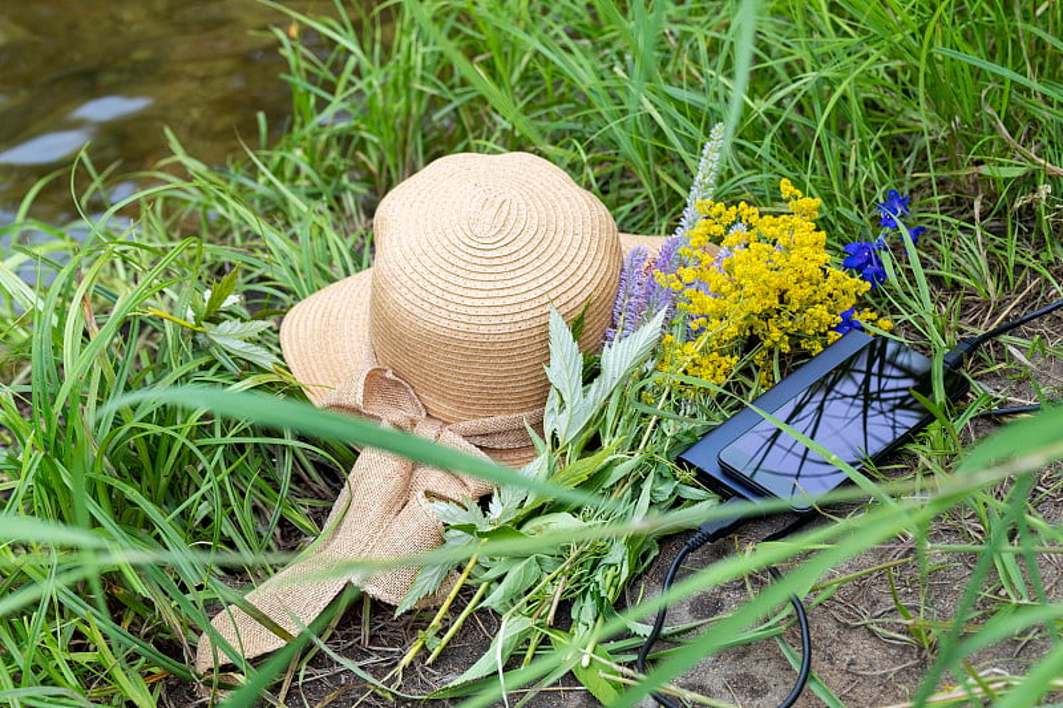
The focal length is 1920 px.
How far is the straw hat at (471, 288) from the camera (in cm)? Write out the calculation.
Edge pixels: (526, 154), (318, 403)
Physical size across the view ≈ 22.0 cm
Size in pixels = √((526 - 318)² + (403 - 154)²) = 324 px
Depth = focal length × physical size / size in pixels = 1920 × 22.0 / 324 = 130.4 cm
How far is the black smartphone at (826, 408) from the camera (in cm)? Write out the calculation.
Edge pixels: (728, 493), (921, 355)
Physical size across the view ≈ 15.4 cm
Size in pixels = √((921 - 728)² + (493 - 355)²) = 237 px
Depth = focal length × physical size / size in pixels = 1920 × 15.4 / 237 = 124.8 cm
